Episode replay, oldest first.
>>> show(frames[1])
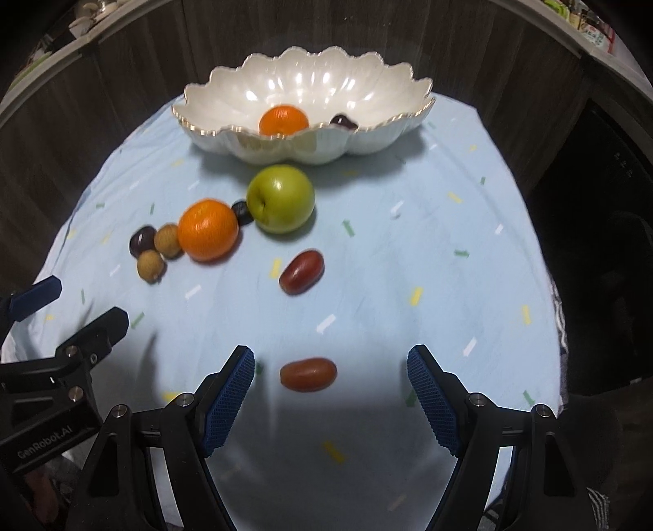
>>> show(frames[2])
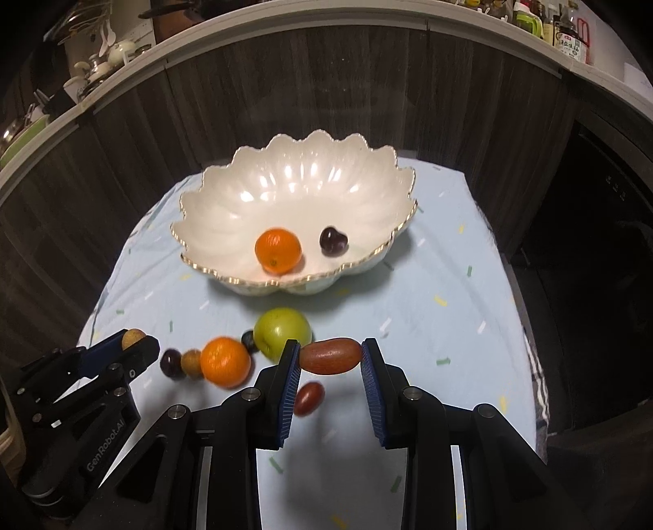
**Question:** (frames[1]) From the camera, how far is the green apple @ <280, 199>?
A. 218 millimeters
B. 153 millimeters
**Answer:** B

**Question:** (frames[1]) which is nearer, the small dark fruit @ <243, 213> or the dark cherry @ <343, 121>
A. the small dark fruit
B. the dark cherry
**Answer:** A

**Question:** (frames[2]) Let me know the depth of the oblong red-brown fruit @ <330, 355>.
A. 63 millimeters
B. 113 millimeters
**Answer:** B

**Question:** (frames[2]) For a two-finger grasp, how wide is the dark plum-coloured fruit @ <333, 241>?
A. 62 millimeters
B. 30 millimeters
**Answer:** B

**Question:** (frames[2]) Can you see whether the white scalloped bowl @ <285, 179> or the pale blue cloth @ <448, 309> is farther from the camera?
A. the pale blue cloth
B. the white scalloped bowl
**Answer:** B

